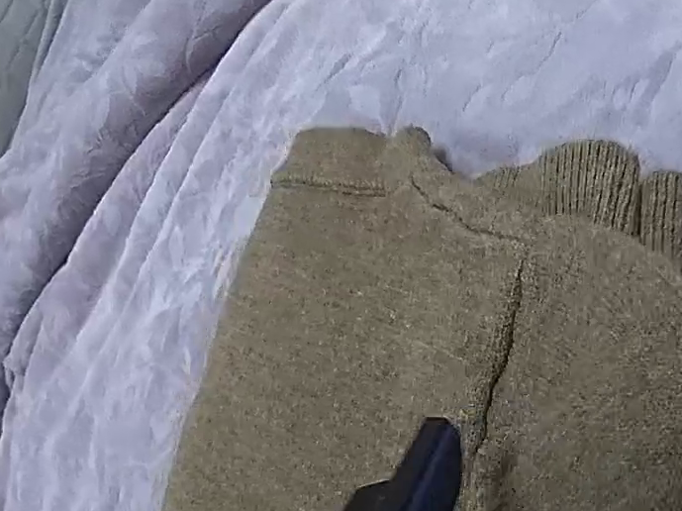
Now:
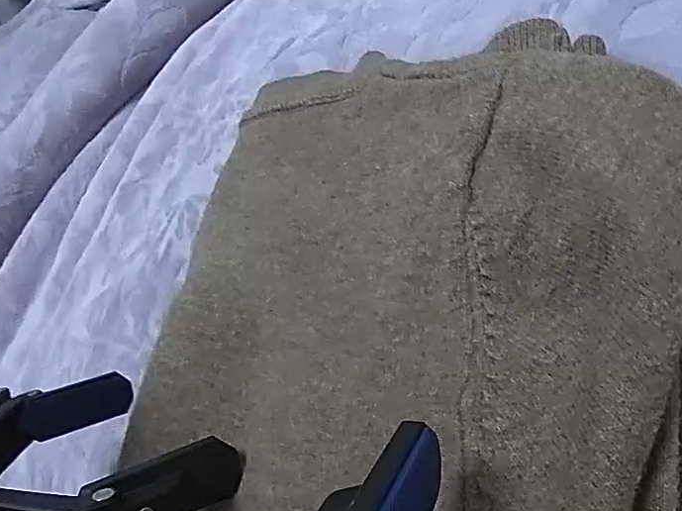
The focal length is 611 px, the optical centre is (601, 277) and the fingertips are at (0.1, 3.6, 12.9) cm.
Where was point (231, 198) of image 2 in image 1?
[242, 289]
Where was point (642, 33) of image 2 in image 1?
out of view
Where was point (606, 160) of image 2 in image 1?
[627, 438]
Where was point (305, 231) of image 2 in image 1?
[306, 373]
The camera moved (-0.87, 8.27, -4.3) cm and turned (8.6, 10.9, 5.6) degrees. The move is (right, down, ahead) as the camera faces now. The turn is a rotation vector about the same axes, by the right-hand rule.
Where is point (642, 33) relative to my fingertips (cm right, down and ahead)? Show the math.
Same point in image 1: out of view, so can't triangulate
Depth ≈ 21.5 cm
Right of the camera ≈ 1.5 cm
Down from the camera ≈ -9.1 cm
Offset = (right, down, depth) - fingertips = (1.5, -9.1, 21.5) - (0.1, 3.6, 12.9) = (1.4, -12.7, 8.6) cm
Is that point where the fingertips would close? no
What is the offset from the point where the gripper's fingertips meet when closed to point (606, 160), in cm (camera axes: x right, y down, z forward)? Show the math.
Same point in image 1: (627, 438)
Lens distortion: small
With the camera's turn undone = (627, 438) rotated by (-8.6, -10.9, -5.6) degrees = (530, 545)
Parallax in y = 545 - 160 = 385 px
Pixels from centre = 545 - 277 = 268 px
Depth = (focal length × move down - pixels from centre × move ahead) / parallax = (611 × 8.27 - 268 × (-4.3)) / 385 = (5052.97 - (-1152.4)) / 385 = 6205.37 / 385 = 16.1 cm
Right of the camera = (x - centre x) × depth / focal length = (606 - 601) × 16.1 / 611 = 0.1 cm
Down from the camera = (y - centre y) × depth / focal length = (160 - 277) × 16.1 / 611 = -3.1 cm
Offset = (right, down, depth) - fingertips = (0.1, -3.1, 16.1) - (0.1, 3.6, 12.9) = (0.0, -6.7, 3.2) cm
Is that point where the fingertips would close? no
